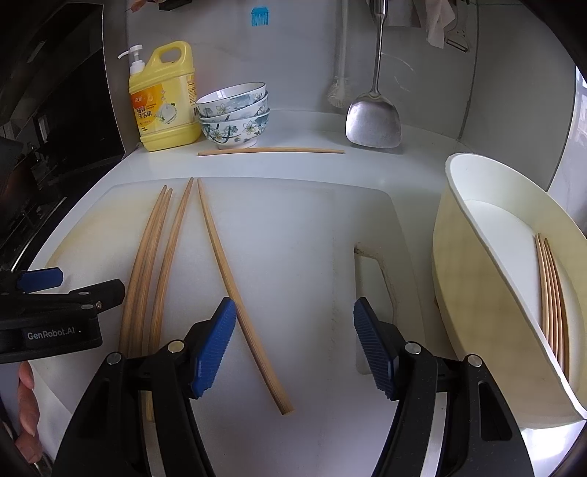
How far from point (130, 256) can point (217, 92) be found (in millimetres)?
330

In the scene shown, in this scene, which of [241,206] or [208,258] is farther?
[241,206]

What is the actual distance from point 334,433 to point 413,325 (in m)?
0.084

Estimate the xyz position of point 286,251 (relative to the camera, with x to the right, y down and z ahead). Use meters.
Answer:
(-0.006, 0.001, 0.168)

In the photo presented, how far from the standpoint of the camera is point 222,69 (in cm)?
32.4

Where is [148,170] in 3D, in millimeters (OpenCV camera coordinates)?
(-254, -140, 313)

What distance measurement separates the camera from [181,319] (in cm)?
12.6

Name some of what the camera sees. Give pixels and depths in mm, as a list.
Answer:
- metal spatula (372, 117): 304 mm
- cream tub (477, 294): 85 mm

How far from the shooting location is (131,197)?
9.07 inches

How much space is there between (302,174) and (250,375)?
0.234 meters

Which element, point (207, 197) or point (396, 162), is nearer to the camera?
point (207, 197)

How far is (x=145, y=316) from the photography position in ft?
0.411

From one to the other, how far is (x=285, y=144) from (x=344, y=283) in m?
0.287

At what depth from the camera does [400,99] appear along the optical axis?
337 millimetres

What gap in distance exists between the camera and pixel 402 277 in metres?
0.155

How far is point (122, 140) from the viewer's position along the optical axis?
1.186 feet

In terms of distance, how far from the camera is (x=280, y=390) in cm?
10.1

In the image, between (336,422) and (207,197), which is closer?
(336,422)
